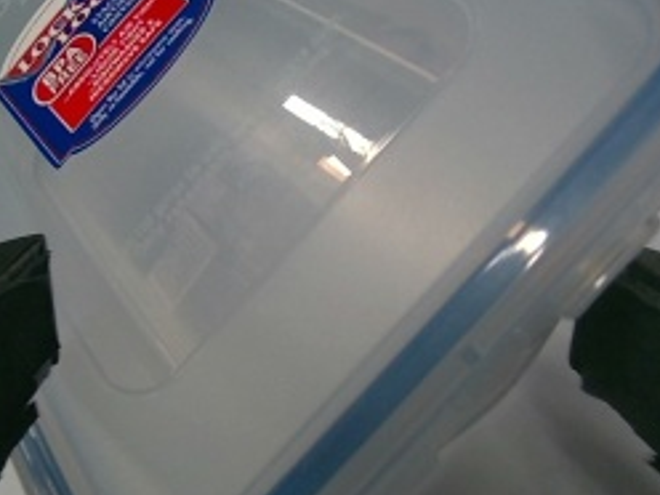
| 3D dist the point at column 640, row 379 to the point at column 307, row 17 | 79 mm |
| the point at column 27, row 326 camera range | 74 mm |
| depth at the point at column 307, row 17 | 106 mm |
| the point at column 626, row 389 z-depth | 85 mm |
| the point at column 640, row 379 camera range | 82 mm |
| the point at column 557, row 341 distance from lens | 135 mm |
